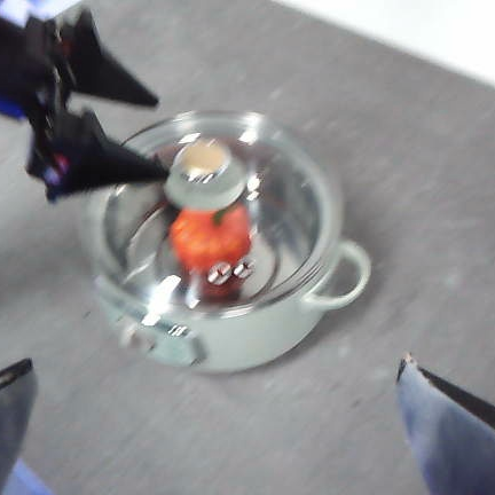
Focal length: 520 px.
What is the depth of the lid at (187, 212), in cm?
47.9
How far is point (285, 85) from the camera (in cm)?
76.1
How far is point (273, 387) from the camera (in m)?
0.516
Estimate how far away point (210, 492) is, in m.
0.466
